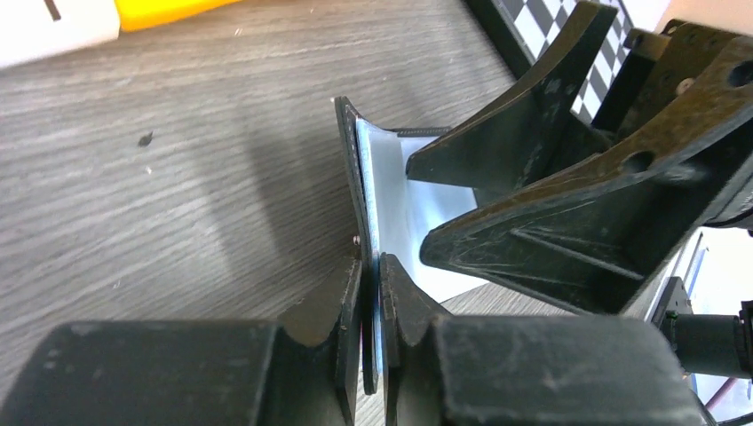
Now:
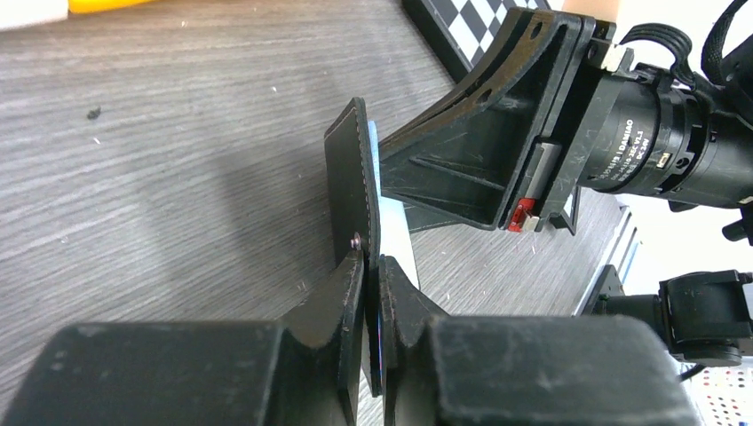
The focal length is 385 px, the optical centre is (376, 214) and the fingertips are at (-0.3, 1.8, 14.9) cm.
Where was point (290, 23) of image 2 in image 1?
[348, 24]
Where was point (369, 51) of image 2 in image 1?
[430, 52]
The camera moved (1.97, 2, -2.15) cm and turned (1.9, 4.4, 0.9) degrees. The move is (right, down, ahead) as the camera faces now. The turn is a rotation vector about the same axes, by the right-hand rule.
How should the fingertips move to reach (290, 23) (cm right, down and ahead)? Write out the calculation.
Same point in image 1: (348, 24)
Lens distortion: small
Corrected for the turn = (348, 24) rotated by (-1.9, -4.4, -0.9) degrees = (316, 39)
Disparity in x = 316 - 290 = 26 px
Pixels from centre = 316 - 376 = -60 px
Depth = (focal length × move right - pixels from centre × move ahead) / disparity = (385 × 1.97 - (-60) × (-2.15)) / 26 = (758.45 - 129) / 26 = 629.45 / 26 = 24.2 cm
Right of the camera = (x - centre x) × depth / focal length = (290 - 376) × 24.2 / 385 = -5.4 cm
Down from the camera = (y - centre y) × depth / focal length = (23 - 214) × 24.2 / 385 = -12.0 cm
Offset = (right, down, depth) - fingertips = (-5.4, -12.0, 24.2) - (-0.3, 1.8, 14.9) = (-5.1, -13.8, 9.3) cm
Would the fingertips close on that exact spot? no
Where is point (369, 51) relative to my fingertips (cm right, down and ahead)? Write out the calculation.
Same point in image 1: (430, 52)
Lens distortion: small
Corrected for the turn = (430, 52) rotated by (-1.9, -4.4, -0.9) degrees = (397, 67)
Disparity in x = 397 - 369 = 28 px
Pixels from centre = 397 - 376 = 21 px
Depth = (focal length × move right - pixels from centre × move ahead) / disparity = (385 × 1.97 - 21 × (-2.15)) / 28 = (758.45 - (-45.15)) / 28 = 803.6 / 28 = 28.7 cm
Right of the camera = (x - centre x) × depth / focal length = (369 - 376) × 28.7 / 385 = -0.5 cm
Down from the camera = (y - centre y) × depth / focal length = (51 - 214) × 28.7 / 385 = -12.2 cm
Offset = (right, down, depth) - fingertips = (-0.5, -12.2, 28.7) - (-0.3, 1.8, 14.9) = (-0.2, -14.0, 13.8) cm
Would the fingertips close on that exact spot? no
